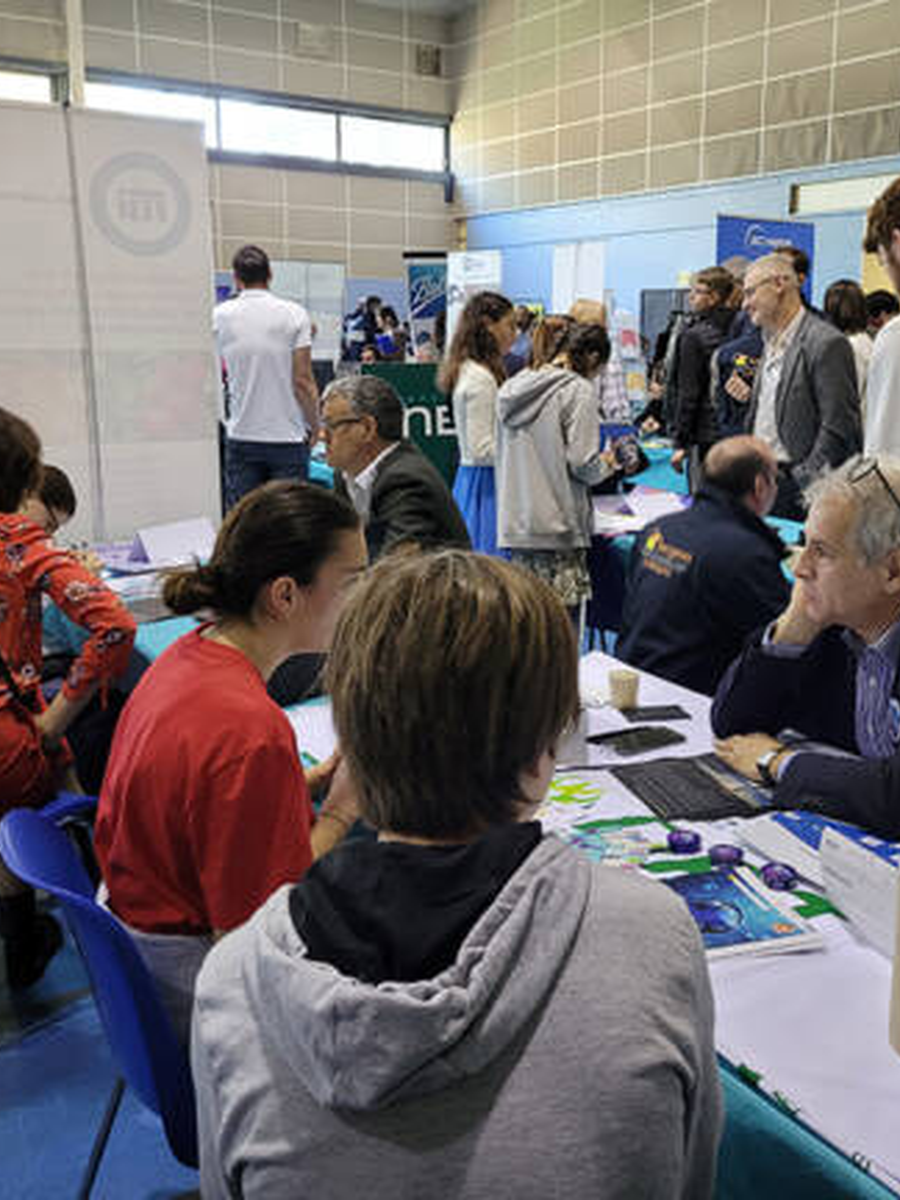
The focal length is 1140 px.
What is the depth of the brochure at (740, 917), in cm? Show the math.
Edges: (661, 879), (821, 944)
Actual size across the line of sight: about 21.2 cm
Size in pixels = sqrt((821 - 661)^2 + (944 - 879)^2) = 173 px
Depth = focal length * actual size / size in pixels = 1140 * 21.2 / 173 = 139.7 cm
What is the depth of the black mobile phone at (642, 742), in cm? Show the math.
Edges: (587, 740), (685, 738)
Actual size across the line of sight: about 17.8 cm
Size in pixels = sqrt((685 - 587)^2 + (740 - 738)^2) = 98 px
Depth = focal length * actual size / size in pixels = 1140 * 17.8 / 98 = 207.1 cm
